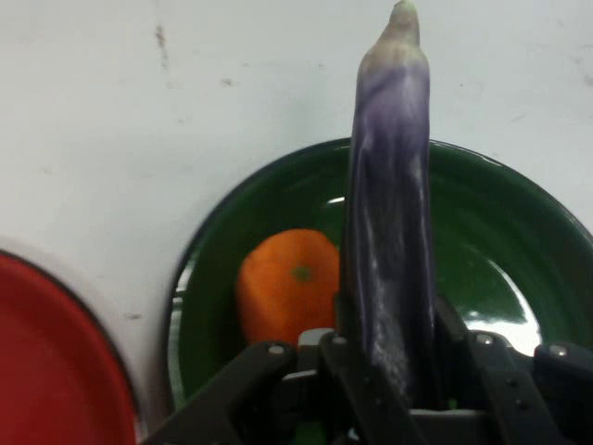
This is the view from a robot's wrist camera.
Q1. Where in the image can you see a green plate?
A1. <518, 241>

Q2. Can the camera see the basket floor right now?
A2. Nope

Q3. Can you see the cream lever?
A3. Nope

Q4. What's nearer the camera in this picture, the eggplant located at <394, 212> or the point at <280, 304>?
A4. The eggplant located at <394, 212>

Q5. How far is the orange from me, looking through this camera in cm? A rough figure will do.
A5. Approximately 25 cm

